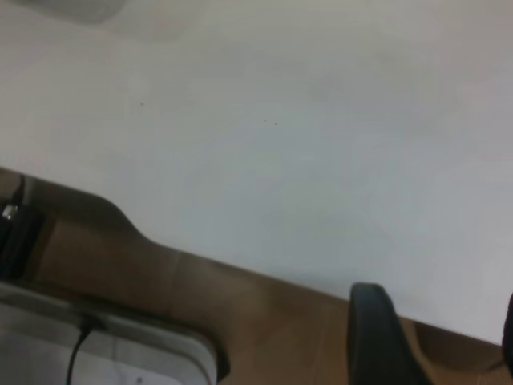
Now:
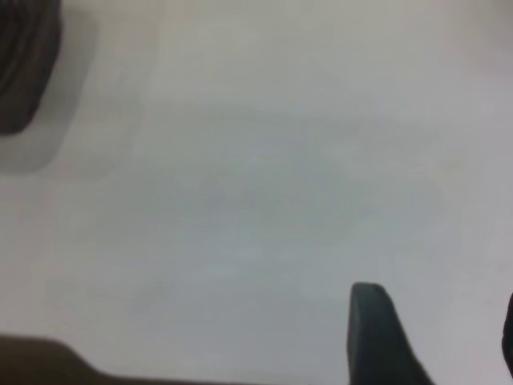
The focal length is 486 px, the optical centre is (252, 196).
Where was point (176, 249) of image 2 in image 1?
[234, 138]
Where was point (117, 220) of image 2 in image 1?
[179, 95]
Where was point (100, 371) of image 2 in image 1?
[145, 240]
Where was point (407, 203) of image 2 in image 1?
[487, 137]
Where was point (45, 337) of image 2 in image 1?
[97, 197]
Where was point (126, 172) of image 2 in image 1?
[195, 43]
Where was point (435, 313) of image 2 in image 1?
[481, 255]
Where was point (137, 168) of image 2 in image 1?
[208, 40]
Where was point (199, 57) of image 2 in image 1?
out of view
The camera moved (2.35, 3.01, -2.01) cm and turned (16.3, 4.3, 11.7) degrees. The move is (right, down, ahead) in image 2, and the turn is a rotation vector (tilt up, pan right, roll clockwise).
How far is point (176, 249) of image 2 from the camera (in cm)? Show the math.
In image 1: (234, 138)
Lens distortion: small
Without the rotation = (234, 138) rotated by (-16.3, -4.3, -11.7) degrees = (200, 285)
Parallax in y = 285 - 249 = 36 px
Pixels from centre = 285 - 196 = 89 px
Depth = (focal length * move down - pixels from centre * move ahead) / parallax = (486 * 3.01 - 89 * (-2.01)) / 36 = (1462.86 - (-178.89)) / 36 = 1641.75 / 36 = 45.6 cm
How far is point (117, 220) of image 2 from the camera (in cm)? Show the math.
In image 1: (179, 95)
Lens distortion: small
Without the rotation = (179, 95) rotated by (-16.3, -4.3, -11.7) degrees = (138, 254)
Parallax in y = 254 - 220 = 34 px
Pixels from centre = 254 - 196 = 58 px
Depth = (focal length * move down - pixels from centre * move ahead) / parallax = (486 * 3.01 - 58 * (-2.01)) / 34 = (1462.86 - (-116.58)) / 34 = 1579.44 / 34 = 46.5 cm
